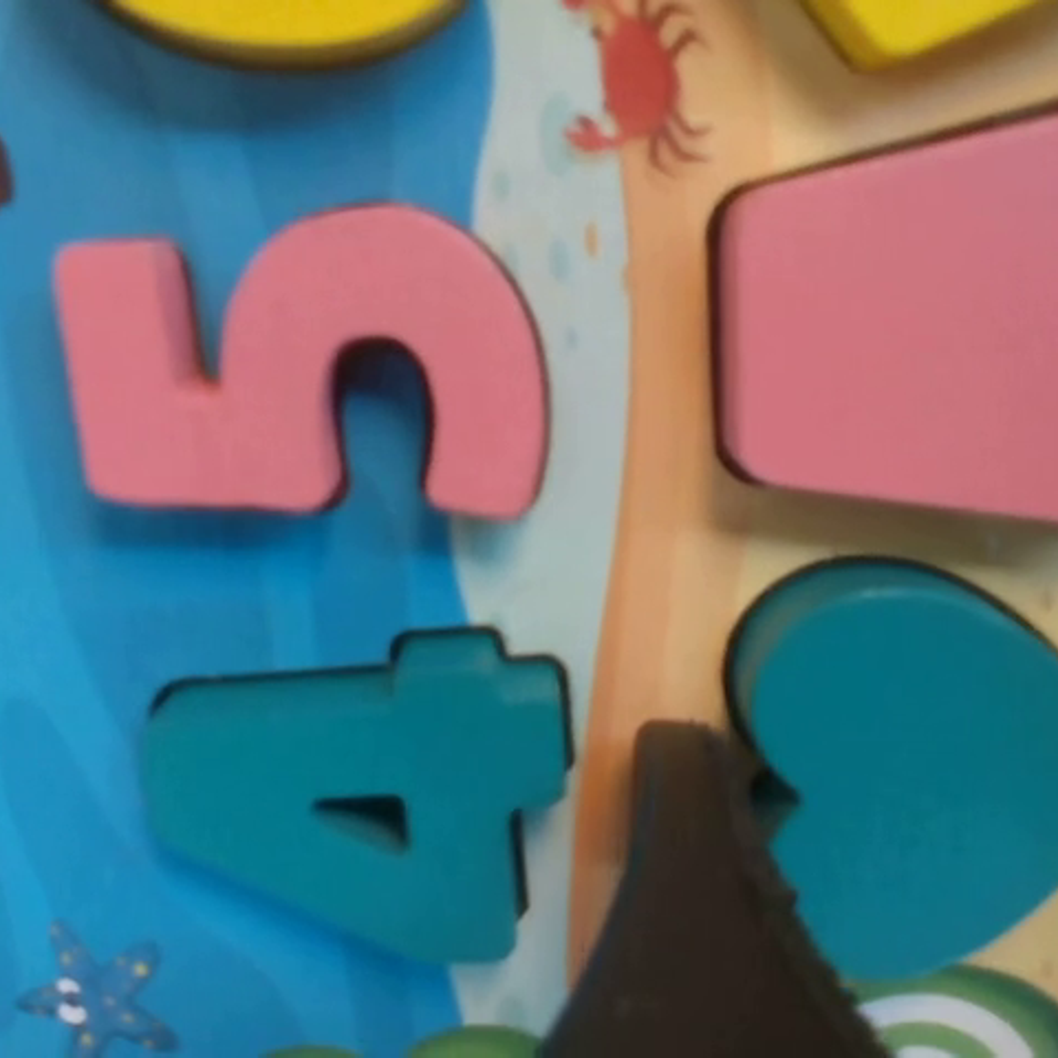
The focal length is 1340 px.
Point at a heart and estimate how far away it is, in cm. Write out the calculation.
Pixel: (964, 752)
Endpoints: (776, 585), (1031, 912)
Size in pixels = √((1031 - 776)² + (912 - 585)²) = 415 px
Real size ≈ 3.7 cm
Depth = focal length × real size / size in pixels = 1340 × 3.7 / 415 = 11.9 cm
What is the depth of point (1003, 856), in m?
0.118
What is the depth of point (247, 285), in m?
0.104
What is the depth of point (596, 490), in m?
0.115
